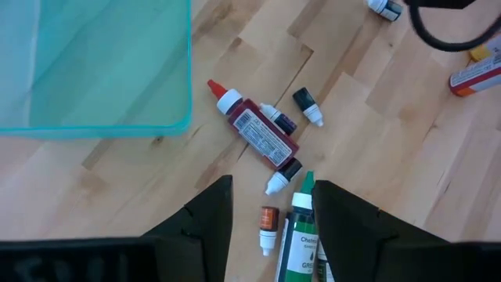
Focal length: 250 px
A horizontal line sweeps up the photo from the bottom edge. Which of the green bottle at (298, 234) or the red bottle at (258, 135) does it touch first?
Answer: the green bottle
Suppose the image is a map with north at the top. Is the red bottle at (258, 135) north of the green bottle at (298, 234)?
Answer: yes
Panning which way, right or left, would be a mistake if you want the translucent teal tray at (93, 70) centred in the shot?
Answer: right
